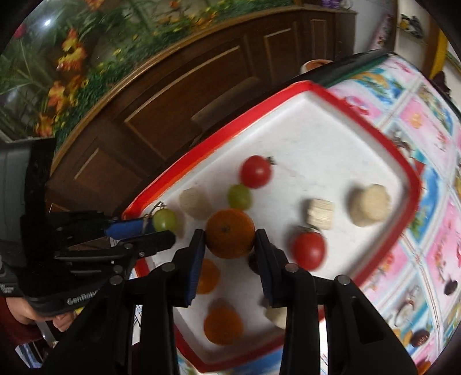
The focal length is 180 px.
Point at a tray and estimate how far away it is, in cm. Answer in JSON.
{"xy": [327, 153], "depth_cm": 17.1}
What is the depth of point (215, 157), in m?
0.204
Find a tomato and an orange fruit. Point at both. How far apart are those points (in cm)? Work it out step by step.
Tomato: at (256, 168), depth ~ 15.9 cm
Orange fruit: at (229, 229), depth ~ 11.6 cm
Offset across the image ~ 5.2 cm
Depth offset = 15.9 - 11.6 = 4.3 cm
Distance = sqrt(offset across the image**2 + depth offset**2) = sqrt(5.2**2 + 4.3**2) = 6.7 cm
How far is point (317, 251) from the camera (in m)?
0.118
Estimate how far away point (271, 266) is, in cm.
8.0
